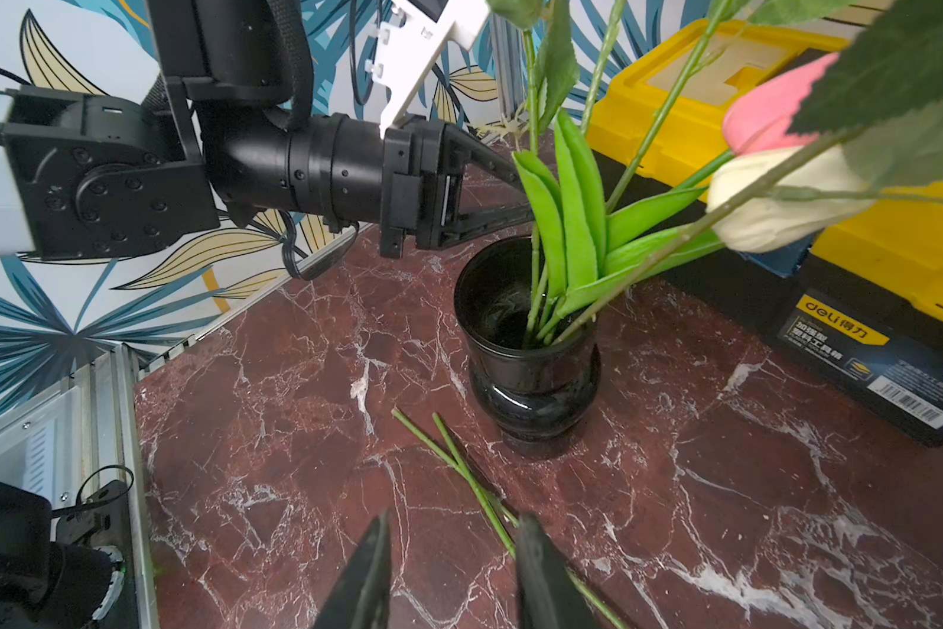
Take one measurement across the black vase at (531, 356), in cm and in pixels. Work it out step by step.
True size ~ 14.0 cm
Edges: (466, 265), (578, 422)
Size in pixels = sqrt((578 - 466)**2 + (422 - 265)**2) = 193 px
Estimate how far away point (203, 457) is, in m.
0.451
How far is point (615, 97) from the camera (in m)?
0.355
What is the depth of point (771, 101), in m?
0.156
